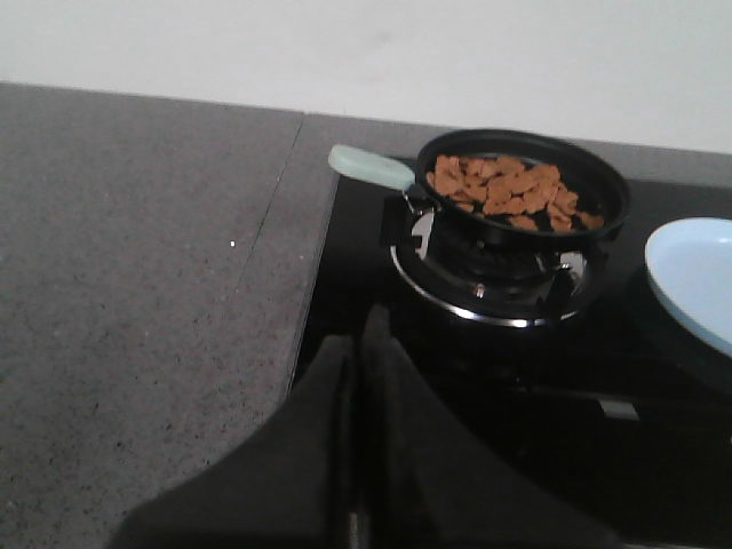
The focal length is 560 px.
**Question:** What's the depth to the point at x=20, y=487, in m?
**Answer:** 0.308

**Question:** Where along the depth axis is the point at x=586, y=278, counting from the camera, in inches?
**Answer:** 18.3

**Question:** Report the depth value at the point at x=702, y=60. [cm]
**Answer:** 64.5

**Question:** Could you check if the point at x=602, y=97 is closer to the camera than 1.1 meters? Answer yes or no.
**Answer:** Yes

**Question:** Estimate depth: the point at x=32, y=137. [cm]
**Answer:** 61.1

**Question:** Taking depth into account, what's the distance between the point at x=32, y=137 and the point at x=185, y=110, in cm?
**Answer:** 16.9

